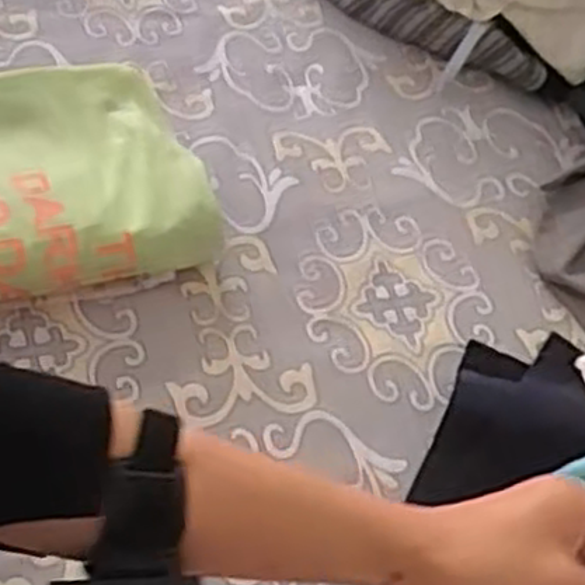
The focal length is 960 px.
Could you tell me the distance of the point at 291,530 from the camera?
44.0 cm

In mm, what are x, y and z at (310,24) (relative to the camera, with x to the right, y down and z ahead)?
(16, -255, 929)

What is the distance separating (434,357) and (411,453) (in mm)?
85

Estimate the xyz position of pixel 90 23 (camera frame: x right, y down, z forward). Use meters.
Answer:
(-0.182, -0.242, 0.853)

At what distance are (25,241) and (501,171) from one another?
424 millimetres

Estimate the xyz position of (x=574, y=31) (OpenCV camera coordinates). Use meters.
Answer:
(0.242, -0.226, 0.872)

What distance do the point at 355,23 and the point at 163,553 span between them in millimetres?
651

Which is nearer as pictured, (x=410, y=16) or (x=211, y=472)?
(x=211, y=472)

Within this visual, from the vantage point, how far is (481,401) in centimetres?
65.4

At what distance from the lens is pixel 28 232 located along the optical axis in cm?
63.2

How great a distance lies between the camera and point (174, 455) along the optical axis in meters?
0.430

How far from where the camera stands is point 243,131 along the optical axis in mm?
818

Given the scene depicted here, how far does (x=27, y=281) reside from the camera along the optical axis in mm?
629

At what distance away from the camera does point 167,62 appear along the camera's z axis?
859mm

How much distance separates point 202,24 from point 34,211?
329 millimetres

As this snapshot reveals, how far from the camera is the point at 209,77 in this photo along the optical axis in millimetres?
857

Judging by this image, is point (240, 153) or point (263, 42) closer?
point (240, 153)

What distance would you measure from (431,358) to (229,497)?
32.0 cm

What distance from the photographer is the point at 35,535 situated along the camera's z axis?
424 millimetres

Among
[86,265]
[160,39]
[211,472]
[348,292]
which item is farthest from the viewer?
[160,39]

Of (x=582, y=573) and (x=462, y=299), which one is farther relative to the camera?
(x=462, y=299)

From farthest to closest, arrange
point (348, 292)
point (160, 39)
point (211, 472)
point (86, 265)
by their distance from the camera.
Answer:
point (160, 39) > point (348, 292) > point (86, 265) > point (211, 472)

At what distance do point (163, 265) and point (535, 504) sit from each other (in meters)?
0.321
